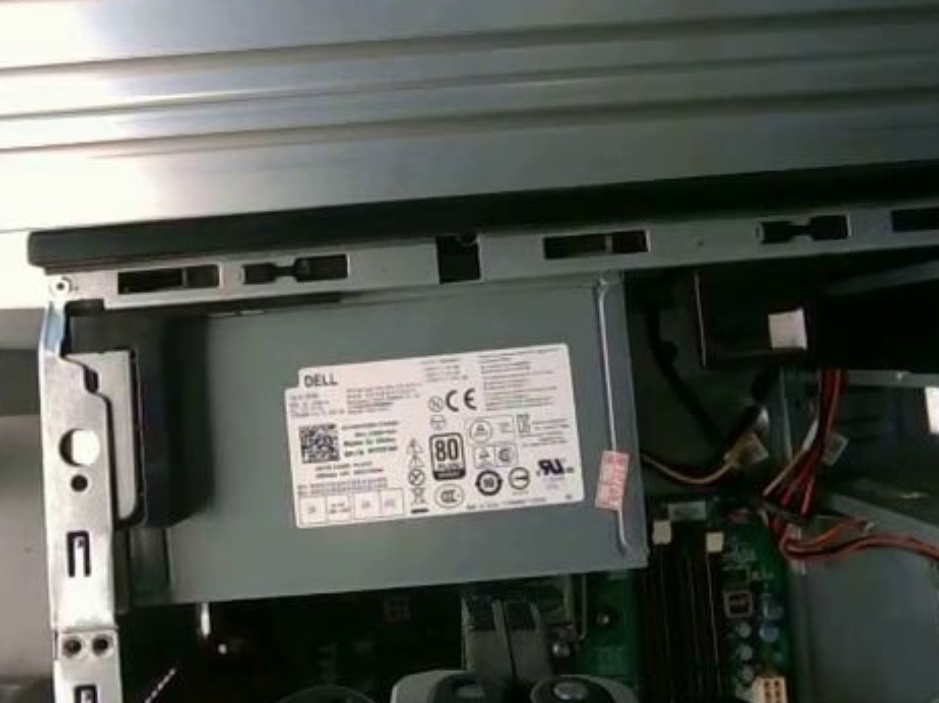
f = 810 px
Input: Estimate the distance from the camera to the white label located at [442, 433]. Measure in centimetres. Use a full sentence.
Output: The white label located at [442, 433] has a depth from the camera of 22 centimeters.
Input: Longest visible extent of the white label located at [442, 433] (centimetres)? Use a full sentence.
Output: The longest visible dimension of the white label located at [442, 433] is 8 centimeters.
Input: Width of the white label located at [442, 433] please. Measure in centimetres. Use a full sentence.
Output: The real-world width of the white label located at [442, 433] is close to 4 centimeters.
